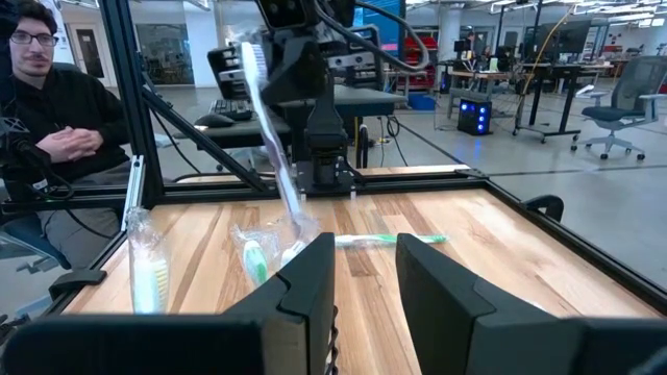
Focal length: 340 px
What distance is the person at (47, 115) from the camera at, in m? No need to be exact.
Estimated at 1.22 meters.
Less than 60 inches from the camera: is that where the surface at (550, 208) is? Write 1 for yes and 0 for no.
1
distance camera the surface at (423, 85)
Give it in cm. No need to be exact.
Roughly 547 centimeters from the viewpoint.
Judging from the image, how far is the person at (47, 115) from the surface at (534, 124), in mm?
Somewhere around 5415 millimeters.
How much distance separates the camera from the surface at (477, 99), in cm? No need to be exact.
Depth: 481 centimeters.
